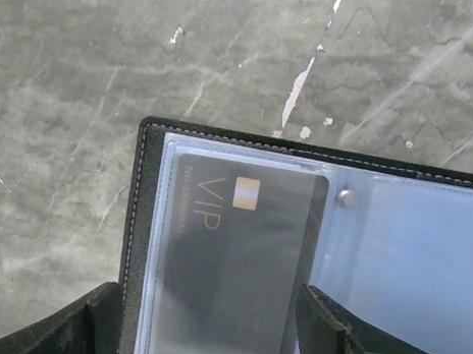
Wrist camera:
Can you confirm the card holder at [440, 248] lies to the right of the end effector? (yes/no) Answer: Yes.
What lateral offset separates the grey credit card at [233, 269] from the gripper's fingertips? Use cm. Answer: 0.9 centimeters to the right.
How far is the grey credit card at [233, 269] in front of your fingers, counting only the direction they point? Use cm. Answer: 1.8 centimeters.
